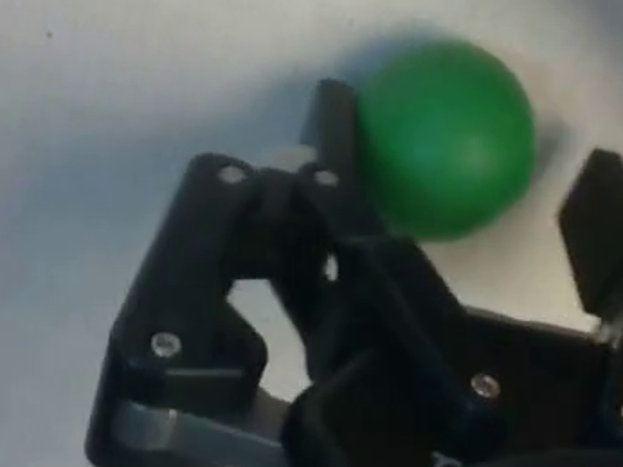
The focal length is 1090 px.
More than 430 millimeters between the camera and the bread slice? Not found.
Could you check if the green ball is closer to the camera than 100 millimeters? No.
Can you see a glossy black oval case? No.
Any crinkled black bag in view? No.
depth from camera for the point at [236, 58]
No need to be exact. 257 millimeters.
